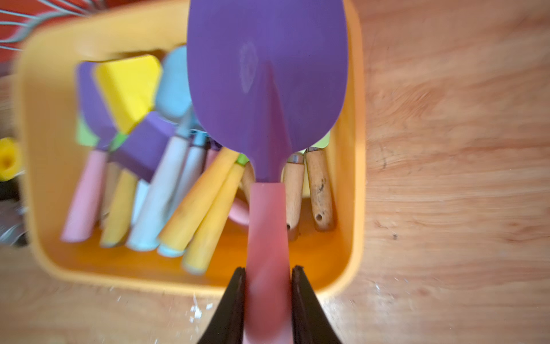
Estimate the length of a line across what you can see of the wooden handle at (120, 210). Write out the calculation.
Physical span ≈ 2.6 cm
Edge pixels: (110, 207), (131, 213)
Span in pixels = √((131 − 110)² + (213 − 207)²) = 22 px
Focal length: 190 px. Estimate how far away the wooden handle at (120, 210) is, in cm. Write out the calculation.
Depth = focal length × physical span ÷ span in pixels = 190 × 2.6 ÷ 22 = 22.5 cm
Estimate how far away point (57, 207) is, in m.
0.237
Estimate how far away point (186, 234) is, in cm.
17.1
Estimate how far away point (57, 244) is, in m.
0.231
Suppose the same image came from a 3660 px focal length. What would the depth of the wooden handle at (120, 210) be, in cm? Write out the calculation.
Depth = focal length × physical span ÷ span in pixels = 3660 × 2.6 ÷ 22 = 432.5 cm
